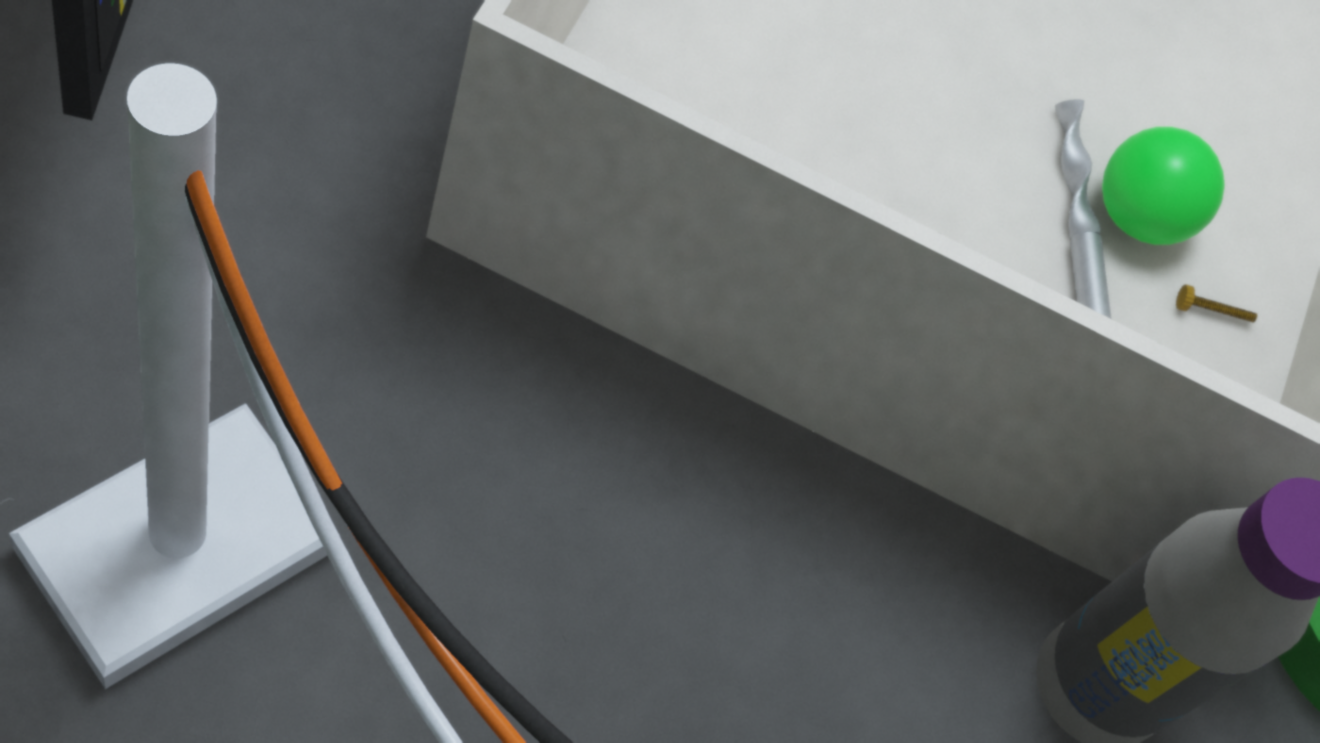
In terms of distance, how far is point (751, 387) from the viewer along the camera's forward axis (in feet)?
2.044

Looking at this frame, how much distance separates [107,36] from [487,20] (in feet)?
0.340

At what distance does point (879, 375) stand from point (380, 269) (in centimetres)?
16.8

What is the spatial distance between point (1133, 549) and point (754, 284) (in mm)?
154

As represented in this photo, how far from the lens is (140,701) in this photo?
1.774 feet

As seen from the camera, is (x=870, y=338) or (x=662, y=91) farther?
(x=662, y=91)

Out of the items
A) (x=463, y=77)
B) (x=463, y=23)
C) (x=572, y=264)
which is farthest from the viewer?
(x=463, y=23)

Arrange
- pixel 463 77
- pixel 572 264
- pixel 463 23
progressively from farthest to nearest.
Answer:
pixel 463 23 → pixel 572 264 → pixel 463 77

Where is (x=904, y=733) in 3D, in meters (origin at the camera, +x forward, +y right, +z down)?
(0.588, 0.077, 0.113)

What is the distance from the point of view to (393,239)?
0.627 metres

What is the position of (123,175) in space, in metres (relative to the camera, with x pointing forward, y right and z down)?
(0.616, -0.176, -0.064)

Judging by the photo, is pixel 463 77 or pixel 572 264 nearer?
pixel 463 77

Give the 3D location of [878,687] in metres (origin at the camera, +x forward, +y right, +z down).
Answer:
(0.593, 0.069, 0.100)

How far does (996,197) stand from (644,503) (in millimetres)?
186

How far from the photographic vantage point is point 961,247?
0.528 meters

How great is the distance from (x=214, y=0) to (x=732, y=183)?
0.224 metres

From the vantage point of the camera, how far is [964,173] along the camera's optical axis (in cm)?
68.9

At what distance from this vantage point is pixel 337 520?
0.579 m

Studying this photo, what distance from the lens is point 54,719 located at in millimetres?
533

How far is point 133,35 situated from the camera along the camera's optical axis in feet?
2.103

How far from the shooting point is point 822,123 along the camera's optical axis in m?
0.685

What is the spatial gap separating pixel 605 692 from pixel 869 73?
0.862 feet

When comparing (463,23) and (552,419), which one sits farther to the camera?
(463,23)
